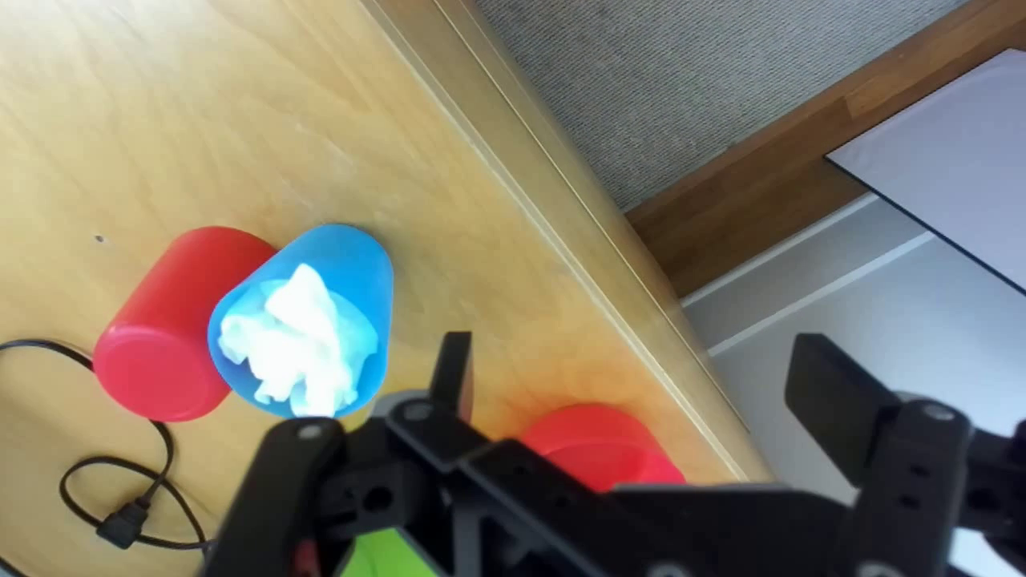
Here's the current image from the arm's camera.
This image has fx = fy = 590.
Along the viewing direction, how far away is the white tissue in inches? Round it. Answer: About 9 in.
